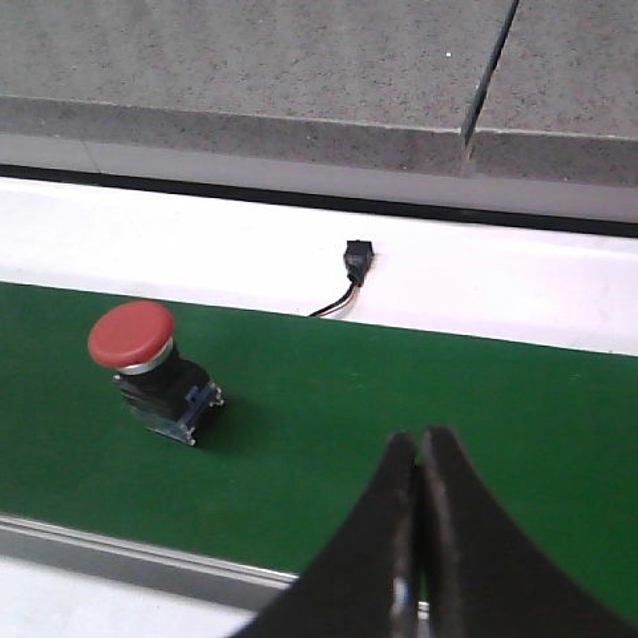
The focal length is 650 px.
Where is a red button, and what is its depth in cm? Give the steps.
Pixel: (136, 328)
Edges: (88, 342), (172, 324)
Span in pixels = √((172 − 88)² + (342 − 324)²) = 86 px
Real span ≈ 3.7 cm
Distance from the camera = focal length × real span ÷ span in pixels = 650 × 3.7 ÷ 86 = 28.0 cm
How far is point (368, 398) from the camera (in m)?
0.350
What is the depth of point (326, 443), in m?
0.335
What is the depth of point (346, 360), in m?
0.368
